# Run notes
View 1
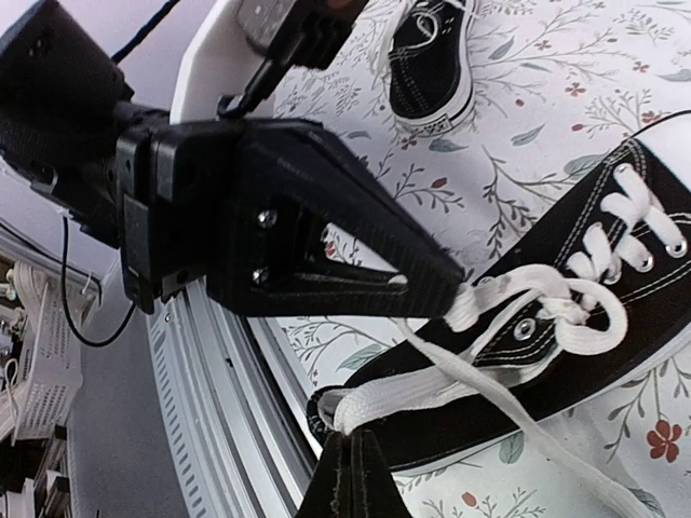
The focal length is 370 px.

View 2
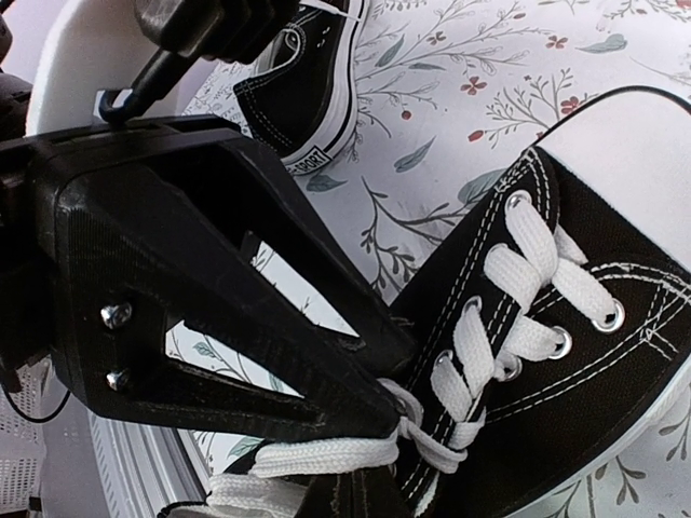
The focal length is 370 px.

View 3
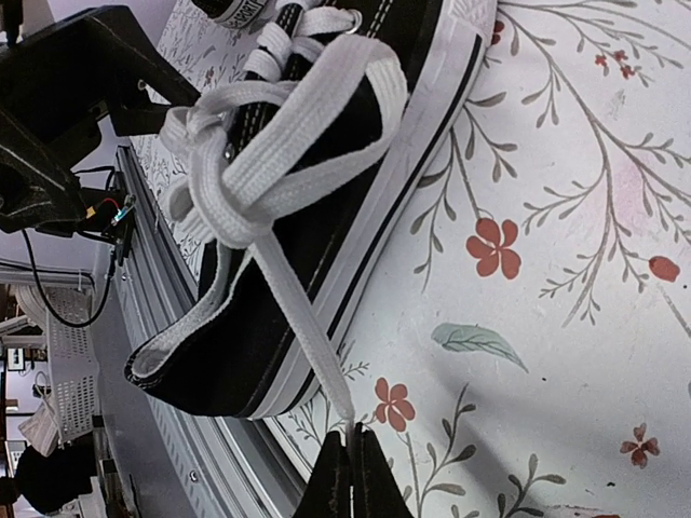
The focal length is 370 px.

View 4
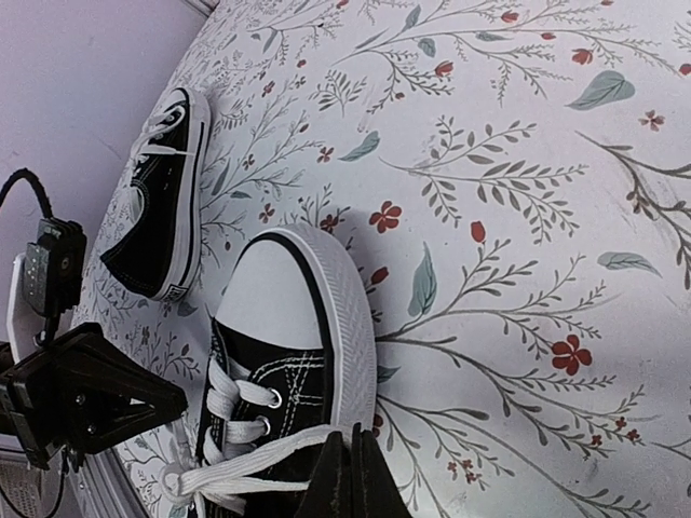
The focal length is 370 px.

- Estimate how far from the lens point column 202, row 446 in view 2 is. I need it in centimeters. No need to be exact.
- 20 centimetres
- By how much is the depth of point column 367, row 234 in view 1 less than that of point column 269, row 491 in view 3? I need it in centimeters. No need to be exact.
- 6 centimetres
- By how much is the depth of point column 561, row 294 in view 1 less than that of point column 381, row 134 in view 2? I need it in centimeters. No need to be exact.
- 9 centimetres
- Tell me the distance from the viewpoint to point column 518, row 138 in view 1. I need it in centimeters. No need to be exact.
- 21 centimetres
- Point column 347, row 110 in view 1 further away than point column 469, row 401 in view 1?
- yes
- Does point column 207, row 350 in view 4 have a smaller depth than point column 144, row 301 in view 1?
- no
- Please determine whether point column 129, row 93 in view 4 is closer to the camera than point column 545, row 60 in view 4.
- no
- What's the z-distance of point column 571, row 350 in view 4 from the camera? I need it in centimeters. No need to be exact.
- 11 centimetres
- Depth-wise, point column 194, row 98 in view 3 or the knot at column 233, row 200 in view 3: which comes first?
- the knot at column 233, row 200 in view 3
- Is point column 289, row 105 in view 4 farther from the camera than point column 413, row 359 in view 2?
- yes
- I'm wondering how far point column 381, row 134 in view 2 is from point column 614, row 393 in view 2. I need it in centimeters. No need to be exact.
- 18 centimetres
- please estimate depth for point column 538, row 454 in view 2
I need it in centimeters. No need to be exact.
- 8 centimetres
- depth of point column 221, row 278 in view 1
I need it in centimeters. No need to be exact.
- 13 centimetres
